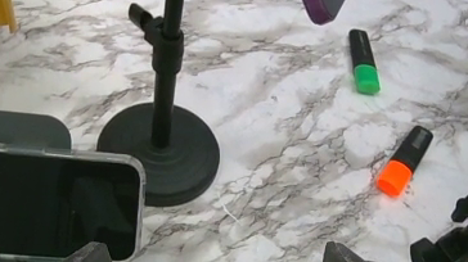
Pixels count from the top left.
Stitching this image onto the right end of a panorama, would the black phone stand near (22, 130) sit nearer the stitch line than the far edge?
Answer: yes
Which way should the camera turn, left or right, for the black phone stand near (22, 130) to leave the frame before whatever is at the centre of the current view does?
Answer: right
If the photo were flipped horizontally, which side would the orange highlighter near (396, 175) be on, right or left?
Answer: left
